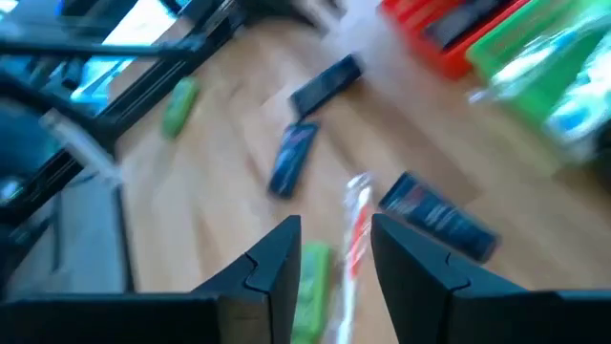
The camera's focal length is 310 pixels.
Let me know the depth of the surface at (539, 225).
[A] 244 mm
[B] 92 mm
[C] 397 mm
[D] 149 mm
A
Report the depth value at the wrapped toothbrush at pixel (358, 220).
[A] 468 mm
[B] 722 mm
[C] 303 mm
C
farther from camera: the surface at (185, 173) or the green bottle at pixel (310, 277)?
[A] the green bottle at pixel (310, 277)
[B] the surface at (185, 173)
B
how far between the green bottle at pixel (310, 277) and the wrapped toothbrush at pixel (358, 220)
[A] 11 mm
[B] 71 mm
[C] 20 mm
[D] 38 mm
B
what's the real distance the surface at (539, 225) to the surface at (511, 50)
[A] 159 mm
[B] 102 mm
A
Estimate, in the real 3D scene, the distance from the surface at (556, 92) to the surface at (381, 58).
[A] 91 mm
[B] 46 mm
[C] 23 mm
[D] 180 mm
D
